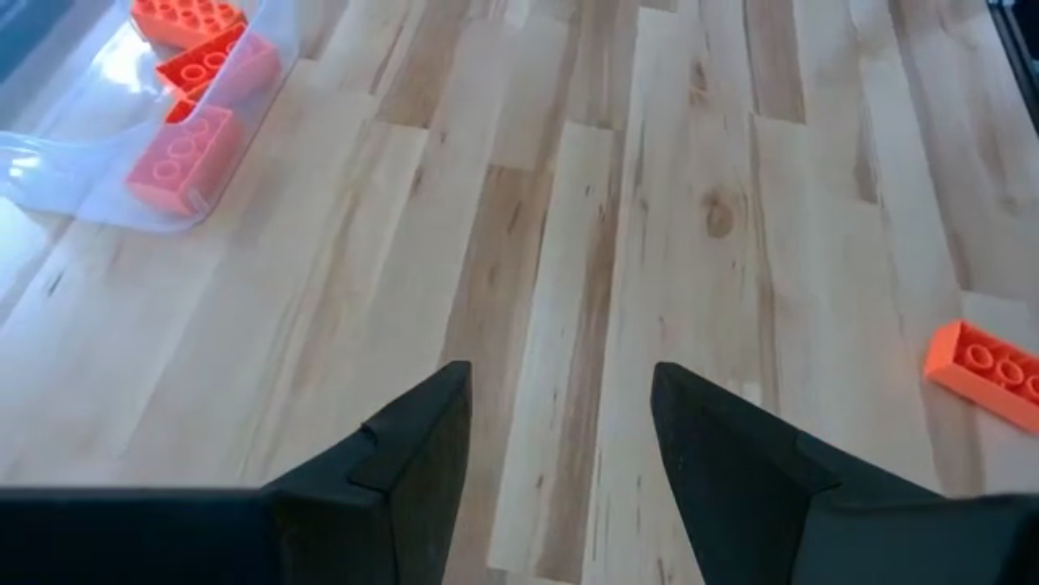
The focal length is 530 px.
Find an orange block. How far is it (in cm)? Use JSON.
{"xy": [976, 364], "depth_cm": 27.5}
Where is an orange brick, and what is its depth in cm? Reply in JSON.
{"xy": [179, 23], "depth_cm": 33.6}
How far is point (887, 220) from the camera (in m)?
0.344
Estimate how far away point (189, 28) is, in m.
0.336
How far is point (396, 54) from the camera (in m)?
0.373
